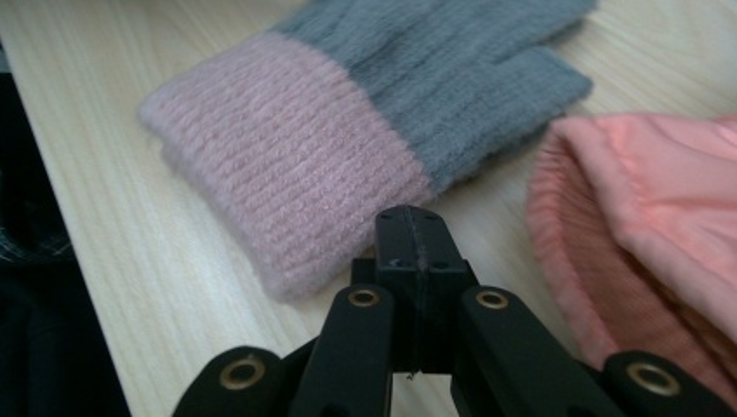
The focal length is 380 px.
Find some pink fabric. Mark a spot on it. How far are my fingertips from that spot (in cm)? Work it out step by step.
Where the fingertips would meet: pixel (397, 230), depth ≈ 11.2 cm
Pink fabric: pixel (282, 143), depth ≈ 12.1 cm
Ahead = object depth - fingertip depth = 12.1 - 11.2 = 0.9 cm
Right of the fingertips ≈ -3.6 cm
Down from the fingertips ≈ -2.7 cm
Straight-line distance = √(ahead² + right² + down²) = √(0.9² + (-3.6)² + (-2.7)²) = 4.6 cm
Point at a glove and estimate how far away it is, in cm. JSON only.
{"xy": [331, 122], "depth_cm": 12.3}
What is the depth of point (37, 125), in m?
0.17
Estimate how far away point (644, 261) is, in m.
0.08
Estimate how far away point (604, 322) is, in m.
0.10
